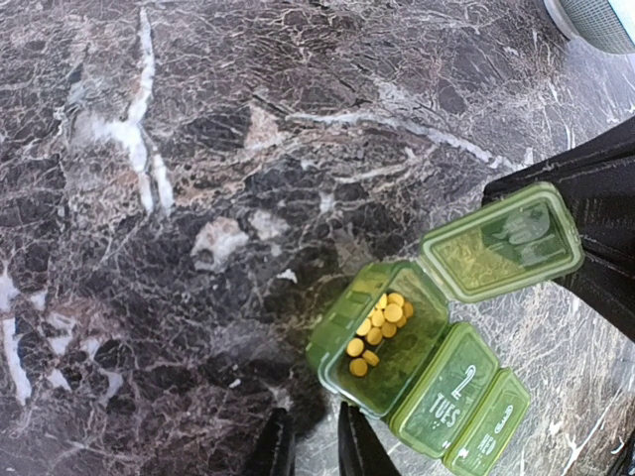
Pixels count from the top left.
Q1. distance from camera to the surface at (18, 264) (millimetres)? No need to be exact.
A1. 71 millimetres

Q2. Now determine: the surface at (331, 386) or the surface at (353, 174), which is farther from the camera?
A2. the surface at (353, 174)

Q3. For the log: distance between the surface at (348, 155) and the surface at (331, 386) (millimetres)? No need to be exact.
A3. 71 millimetres

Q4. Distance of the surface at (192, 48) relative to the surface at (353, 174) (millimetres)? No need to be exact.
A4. 67 millimetres

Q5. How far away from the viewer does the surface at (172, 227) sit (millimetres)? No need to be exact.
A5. 88 millimetres

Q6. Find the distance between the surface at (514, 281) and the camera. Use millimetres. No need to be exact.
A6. 79 millimetres

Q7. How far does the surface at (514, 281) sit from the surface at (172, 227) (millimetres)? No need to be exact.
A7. 94 millimetres

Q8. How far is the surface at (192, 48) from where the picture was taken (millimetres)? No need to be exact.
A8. 92 millimetres

